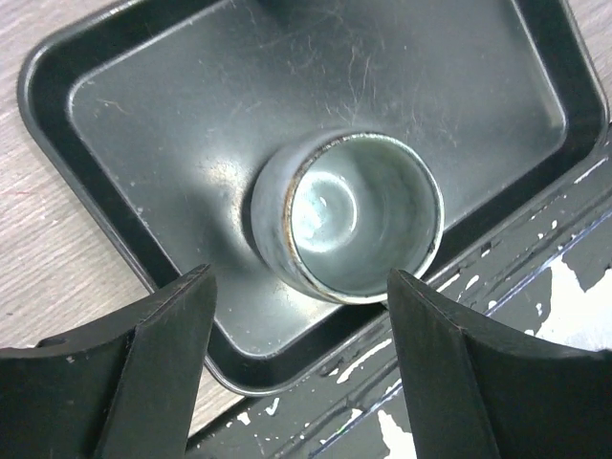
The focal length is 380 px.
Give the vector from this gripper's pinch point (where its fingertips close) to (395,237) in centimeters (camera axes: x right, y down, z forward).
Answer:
(5.3, -1.3, 6.3)

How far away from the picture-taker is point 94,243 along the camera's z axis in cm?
22.4

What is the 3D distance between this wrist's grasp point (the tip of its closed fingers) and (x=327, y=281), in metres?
0.09

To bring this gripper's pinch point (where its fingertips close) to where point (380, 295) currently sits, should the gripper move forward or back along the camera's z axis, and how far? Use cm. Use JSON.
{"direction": "forward", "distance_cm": 3.4}

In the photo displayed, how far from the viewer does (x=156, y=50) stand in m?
0.22

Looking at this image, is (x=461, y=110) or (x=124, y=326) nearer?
(x=124, y=326)

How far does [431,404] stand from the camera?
0.10 metres

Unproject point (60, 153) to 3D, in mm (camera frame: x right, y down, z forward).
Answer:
(-130, -41, 196)

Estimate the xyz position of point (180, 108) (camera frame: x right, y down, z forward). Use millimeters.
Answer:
(-77, -75, 229)

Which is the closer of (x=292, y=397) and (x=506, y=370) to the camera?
(x=506, y=370)

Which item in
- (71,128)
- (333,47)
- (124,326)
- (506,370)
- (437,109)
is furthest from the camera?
(437,109)

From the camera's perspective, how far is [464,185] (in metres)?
0.28

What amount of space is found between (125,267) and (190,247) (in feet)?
0.13

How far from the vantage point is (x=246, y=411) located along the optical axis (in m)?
0.26

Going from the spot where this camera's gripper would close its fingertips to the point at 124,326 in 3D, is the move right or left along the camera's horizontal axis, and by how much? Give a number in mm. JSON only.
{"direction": "left", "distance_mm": 39}

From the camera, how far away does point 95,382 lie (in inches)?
2.50

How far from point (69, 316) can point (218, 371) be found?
96 mm

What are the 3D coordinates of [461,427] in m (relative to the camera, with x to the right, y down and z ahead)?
(0.033, 0.042, 0.079)

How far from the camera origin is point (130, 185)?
0.740 feet

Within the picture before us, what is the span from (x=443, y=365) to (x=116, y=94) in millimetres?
225

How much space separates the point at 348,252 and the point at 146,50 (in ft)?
0.58

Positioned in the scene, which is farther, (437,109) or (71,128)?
(437,109)

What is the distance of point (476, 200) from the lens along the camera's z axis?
28.4 centimetres

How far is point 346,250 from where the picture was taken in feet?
0.82

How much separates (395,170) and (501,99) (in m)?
0.15

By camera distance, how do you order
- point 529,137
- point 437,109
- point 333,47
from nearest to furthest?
1. point 333,47
2. point 437,109
3. point 529,137

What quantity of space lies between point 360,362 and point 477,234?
125mm
